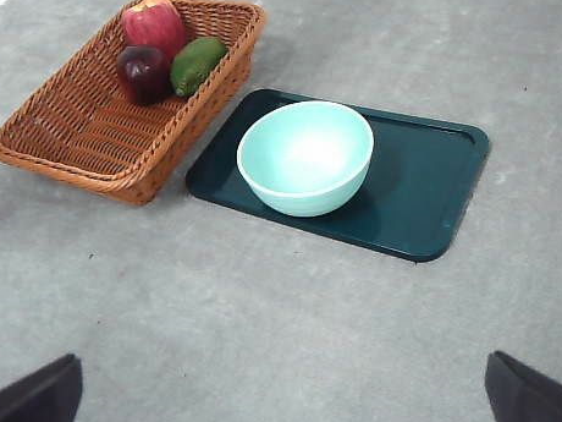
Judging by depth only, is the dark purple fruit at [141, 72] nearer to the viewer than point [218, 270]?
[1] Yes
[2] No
[2]
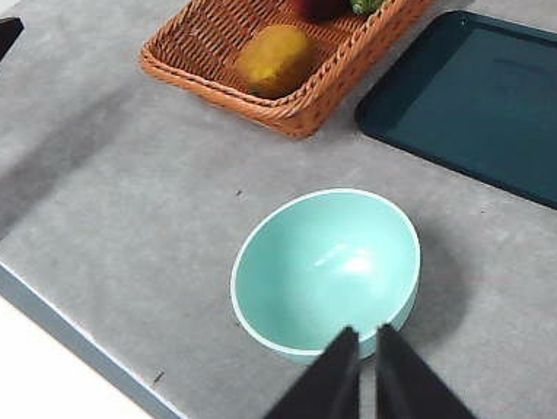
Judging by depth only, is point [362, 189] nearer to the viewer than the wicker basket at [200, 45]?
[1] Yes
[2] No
[1]
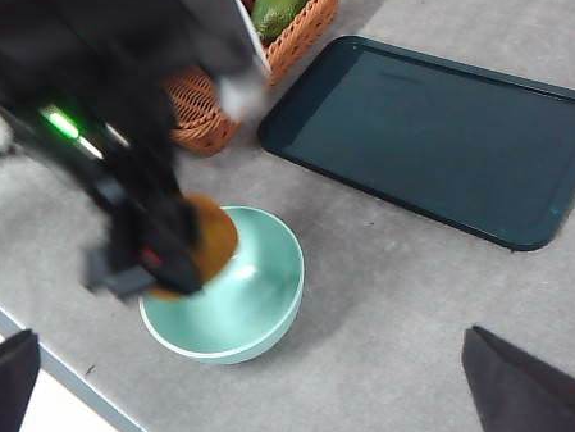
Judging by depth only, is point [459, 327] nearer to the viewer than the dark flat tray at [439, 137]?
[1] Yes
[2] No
[1]
